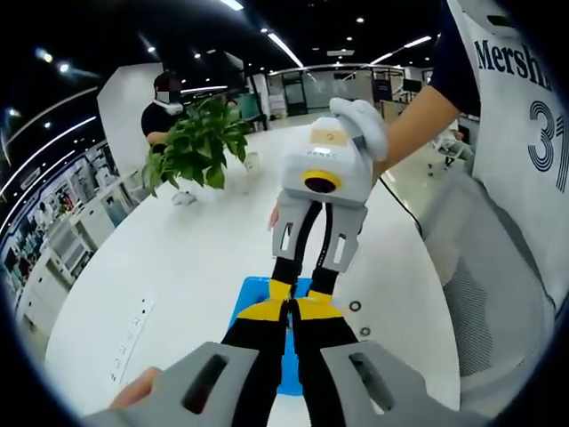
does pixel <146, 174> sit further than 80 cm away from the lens No
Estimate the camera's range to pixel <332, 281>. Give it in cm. 15.4
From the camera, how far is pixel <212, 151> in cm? 49.7
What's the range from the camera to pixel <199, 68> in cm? 340.8
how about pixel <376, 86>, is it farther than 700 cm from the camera No
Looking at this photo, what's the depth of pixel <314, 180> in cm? 12.4
